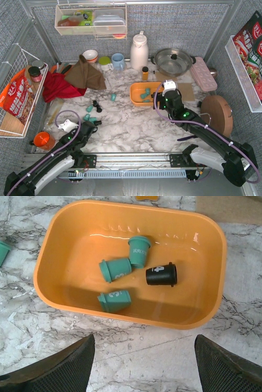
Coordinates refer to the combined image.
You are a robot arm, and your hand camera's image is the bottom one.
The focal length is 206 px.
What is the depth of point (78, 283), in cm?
32.9
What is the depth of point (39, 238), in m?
0.356
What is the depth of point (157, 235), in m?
0.327
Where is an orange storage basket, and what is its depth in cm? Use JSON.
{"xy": [215, 237], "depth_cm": 27.9}
